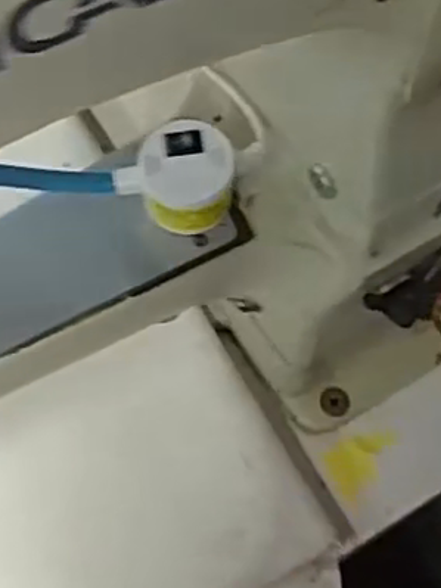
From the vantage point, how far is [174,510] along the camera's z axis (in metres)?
0.478

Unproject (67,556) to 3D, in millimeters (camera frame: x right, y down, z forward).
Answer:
(-74, 125, 467)

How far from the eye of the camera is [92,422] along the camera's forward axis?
486mm

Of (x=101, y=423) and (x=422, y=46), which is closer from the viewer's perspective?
(x=422, y=46)

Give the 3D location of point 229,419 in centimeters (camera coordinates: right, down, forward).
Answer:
(0.4, 6.2, 48.8)

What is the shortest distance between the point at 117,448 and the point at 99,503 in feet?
0.089

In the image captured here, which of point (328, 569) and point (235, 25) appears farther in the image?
point (328, 569)

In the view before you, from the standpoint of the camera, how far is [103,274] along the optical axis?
371 mm

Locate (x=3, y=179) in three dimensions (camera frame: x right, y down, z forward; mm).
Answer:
(-78, -41, 332)

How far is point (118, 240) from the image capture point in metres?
0.372

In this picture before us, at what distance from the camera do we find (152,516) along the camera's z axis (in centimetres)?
47.7

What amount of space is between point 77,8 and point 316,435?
0.348m

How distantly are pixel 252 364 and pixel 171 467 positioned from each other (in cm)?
7.2

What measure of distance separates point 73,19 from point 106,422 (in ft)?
1.042

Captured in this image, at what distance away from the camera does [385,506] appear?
49.7 centimetres

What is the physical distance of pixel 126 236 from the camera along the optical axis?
0.373 meters

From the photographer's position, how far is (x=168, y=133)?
0.357m

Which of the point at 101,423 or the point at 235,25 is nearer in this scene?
the point at 235,25

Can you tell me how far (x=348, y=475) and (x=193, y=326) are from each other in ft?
0.370

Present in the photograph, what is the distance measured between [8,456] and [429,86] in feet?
0.984

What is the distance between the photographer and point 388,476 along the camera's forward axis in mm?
505
